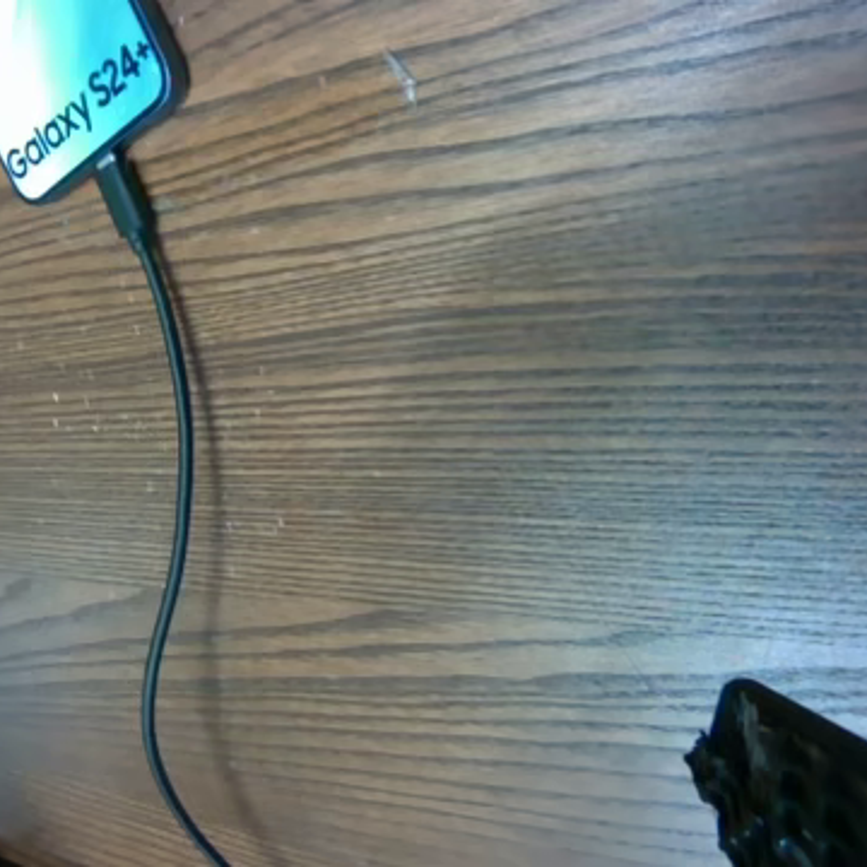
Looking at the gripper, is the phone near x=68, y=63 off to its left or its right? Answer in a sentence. To grasp the phone near x=68, y=63, the jaws have to slide left.
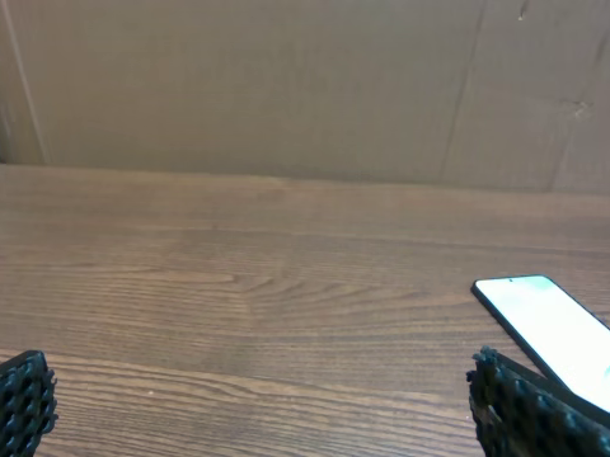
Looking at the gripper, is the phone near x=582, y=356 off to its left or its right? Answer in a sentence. To grasp the phone near x=582, y=356, the jaws have to slide right.
